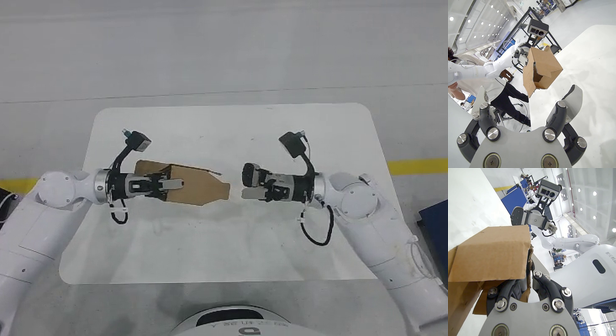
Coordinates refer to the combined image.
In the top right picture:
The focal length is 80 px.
Query: The carton @ (542,70): less than 20 inches from camera? (Y/N)
Result: Y.
Query: what depth is pixel (600,22) at
Give it in inches. A rough figure will do. Don't use digits.
Result: Fifty-eight inches.
Query: Out of pixel (548,63) and pixel (492,103), which is closer in?
Result: Pixel (548,63).
Query: How far back is pixel (487,31) relative to pixel (560,78), as seen by the camera (inches)? A rough figure will do. Don't use digits.
Result: One hundred sixty-four inches.
